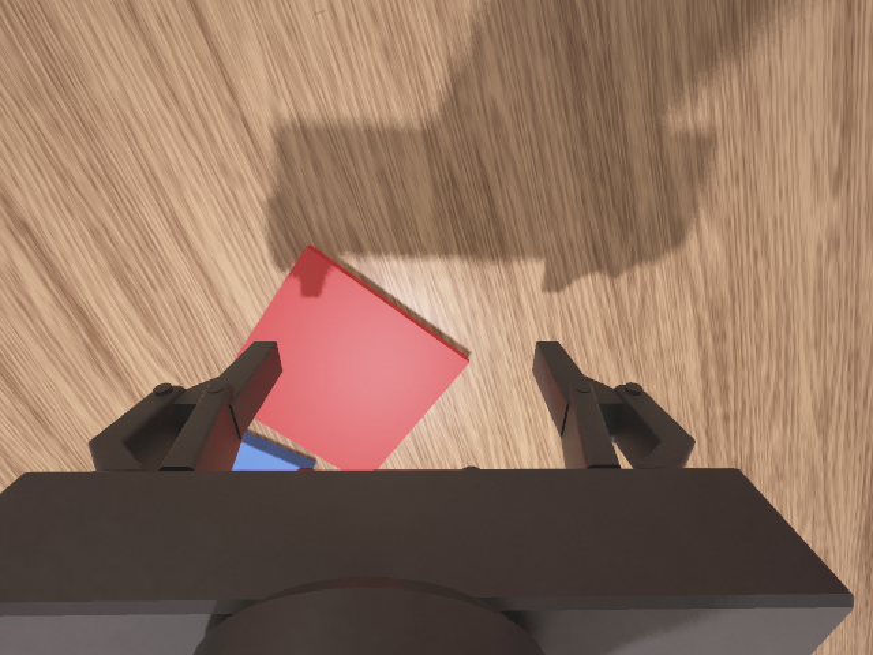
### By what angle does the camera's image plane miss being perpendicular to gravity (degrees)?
19 deg

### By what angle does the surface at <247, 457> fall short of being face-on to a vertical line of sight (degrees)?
0 deg

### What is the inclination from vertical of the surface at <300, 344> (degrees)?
90 deg

